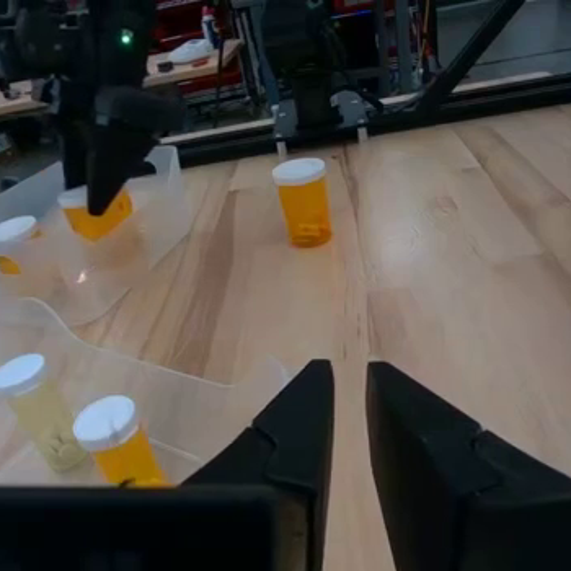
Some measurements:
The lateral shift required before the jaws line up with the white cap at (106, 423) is 0.095 metres left.
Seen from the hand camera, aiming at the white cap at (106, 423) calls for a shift down.
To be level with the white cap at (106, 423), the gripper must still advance 0.093 metres.
